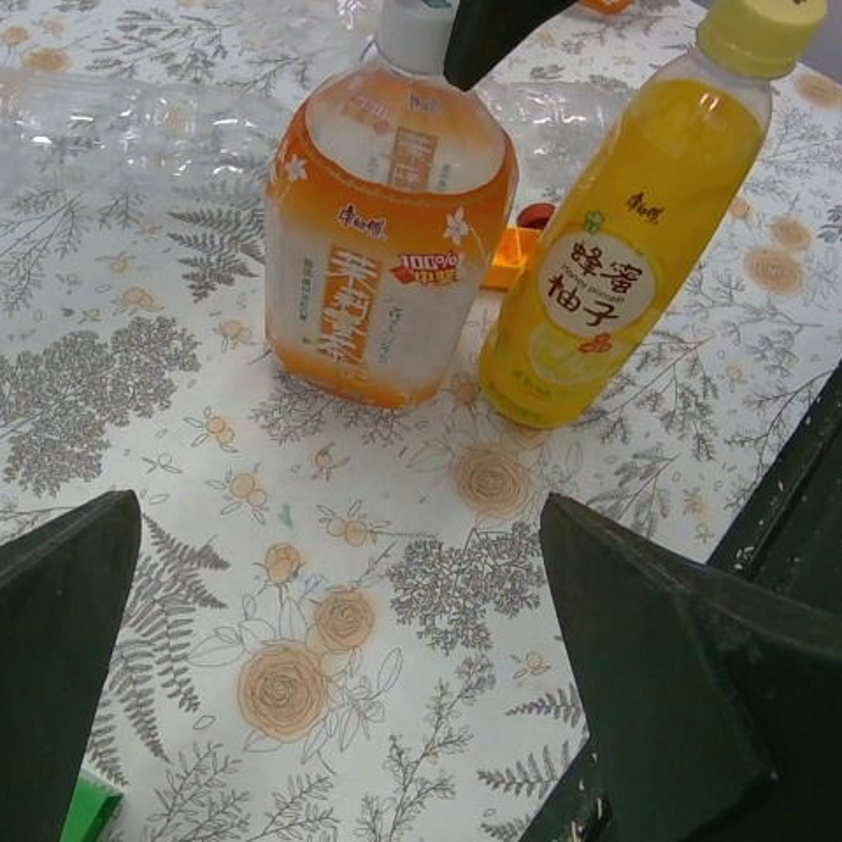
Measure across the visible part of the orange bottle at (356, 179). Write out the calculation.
Actual size ≈ 9.0 cm
Edge pixels: (279, 148), (500, 239)
Size in pixels = √((500 - 279)² + (239 - 148)²) = 239 px
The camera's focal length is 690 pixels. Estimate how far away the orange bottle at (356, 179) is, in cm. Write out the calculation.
Depth = focal length × actual size / size in pixels = 690 × 9.0 / 239 = 26.0 cm
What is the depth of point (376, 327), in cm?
29.5
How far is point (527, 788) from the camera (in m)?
0.293
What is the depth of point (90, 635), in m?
0.122
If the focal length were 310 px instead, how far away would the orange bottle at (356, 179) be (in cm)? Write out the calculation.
Depth = focal length × actual size / size in pixels = 310 × 9.0 / 239 = 11.7 cm
